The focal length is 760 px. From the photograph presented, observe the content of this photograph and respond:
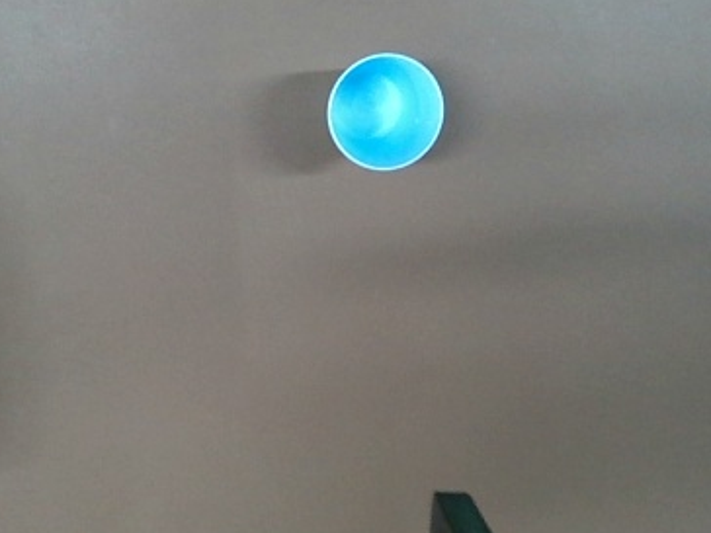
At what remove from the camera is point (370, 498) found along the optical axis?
2.220ft

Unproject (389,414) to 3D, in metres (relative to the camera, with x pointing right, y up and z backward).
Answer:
(0.027, -0.126, -0.658)

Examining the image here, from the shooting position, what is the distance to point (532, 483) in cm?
69.5

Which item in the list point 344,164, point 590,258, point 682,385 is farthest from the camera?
point 682,385

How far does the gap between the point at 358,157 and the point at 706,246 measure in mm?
311

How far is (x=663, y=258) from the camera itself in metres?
0.655

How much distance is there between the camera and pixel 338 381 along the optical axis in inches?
25.31

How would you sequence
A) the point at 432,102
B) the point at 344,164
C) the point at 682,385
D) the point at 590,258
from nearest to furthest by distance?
1. the point at 432,102
2. the point at 344,164
3. the point at 590,258
4. the point at 682,385

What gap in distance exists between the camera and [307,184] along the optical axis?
1.952ft

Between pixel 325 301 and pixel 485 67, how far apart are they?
0.221 metres

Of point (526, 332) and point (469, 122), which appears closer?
point (469, 122)

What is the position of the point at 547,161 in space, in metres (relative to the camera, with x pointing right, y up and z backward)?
(0.150, 0.084, -0.619)

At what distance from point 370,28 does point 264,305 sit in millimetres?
232

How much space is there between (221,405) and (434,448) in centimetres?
18.8

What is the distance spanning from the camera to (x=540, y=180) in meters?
0.622

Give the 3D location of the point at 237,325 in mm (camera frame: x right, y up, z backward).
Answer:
(-98, -48, -617)

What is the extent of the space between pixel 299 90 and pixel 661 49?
0.279 metres

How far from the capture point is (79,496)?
25.07 inches

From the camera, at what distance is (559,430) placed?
0.685 m

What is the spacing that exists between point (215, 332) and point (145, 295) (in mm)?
65

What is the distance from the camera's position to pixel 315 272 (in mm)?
615

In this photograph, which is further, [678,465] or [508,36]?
[678,465]
